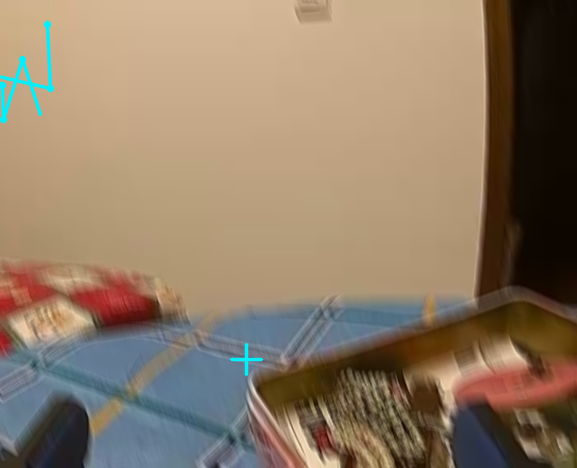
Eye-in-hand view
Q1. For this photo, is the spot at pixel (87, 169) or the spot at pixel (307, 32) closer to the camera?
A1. the spot at pixel (307, 32)

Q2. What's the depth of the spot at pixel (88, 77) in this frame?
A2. about 141 cm

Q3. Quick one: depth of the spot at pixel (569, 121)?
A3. about 248 cm

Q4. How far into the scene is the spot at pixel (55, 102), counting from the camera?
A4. about 146 cm

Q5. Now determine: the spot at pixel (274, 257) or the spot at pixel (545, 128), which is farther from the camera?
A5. the spot at pixel (545, 128)

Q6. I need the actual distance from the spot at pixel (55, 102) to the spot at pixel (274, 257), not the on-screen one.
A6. about 85 cm

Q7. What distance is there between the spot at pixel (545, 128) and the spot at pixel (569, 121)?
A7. about 15 cm

